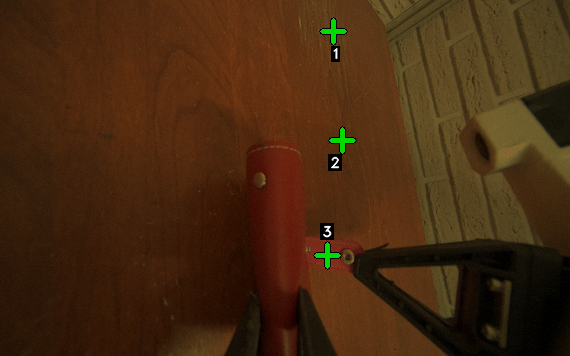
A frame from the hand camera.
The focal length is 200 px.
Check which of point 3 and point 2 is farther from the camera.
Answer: Point 2
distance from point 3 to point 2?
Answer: 152 millimeters
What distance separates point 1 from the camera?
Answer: 283 millimeters
